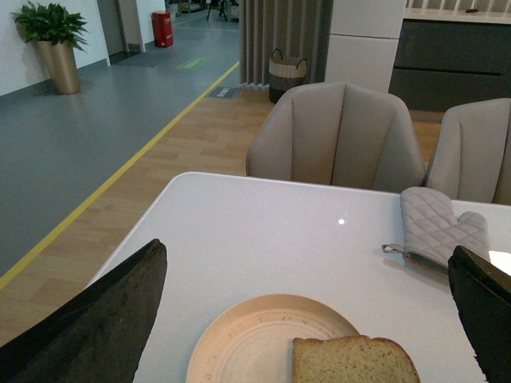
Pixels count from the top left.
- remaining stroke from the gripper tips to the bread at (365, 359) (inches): 6.2
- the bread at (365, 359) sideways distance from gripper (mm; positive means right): +96
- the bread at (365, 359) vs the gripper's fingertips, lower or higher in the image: lower
